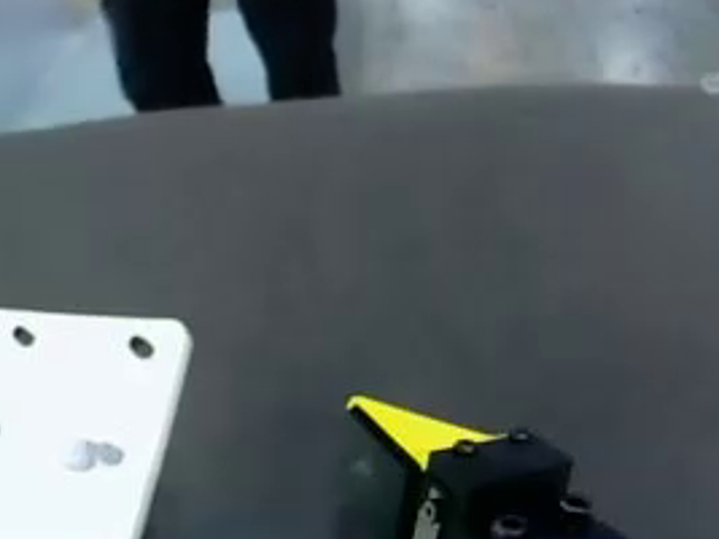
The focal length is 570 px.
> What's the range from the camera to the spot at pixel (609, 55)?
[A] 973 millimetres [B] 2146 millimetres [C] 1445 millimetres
[C] 1445 millimetres
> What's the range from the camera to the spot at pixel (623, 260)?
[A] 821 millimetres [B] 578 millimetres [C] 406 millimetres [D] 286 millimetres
[D] 286 millimetres
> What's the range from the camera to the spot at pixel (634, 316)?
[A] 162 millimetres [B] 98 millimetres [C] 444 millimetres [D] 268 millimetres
[D] 268 millimetres
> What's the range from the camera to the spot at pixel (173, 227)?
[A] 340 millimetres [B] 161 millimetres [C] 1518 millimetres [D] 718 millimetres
[A] 340 millimetres
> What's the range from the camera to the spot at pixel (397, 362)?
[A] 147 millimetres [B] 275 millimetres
[B] 275 millimetres
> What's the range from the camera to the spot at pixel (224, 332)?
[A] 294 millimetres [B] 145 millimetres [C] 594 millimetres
[A] 294 millimetres
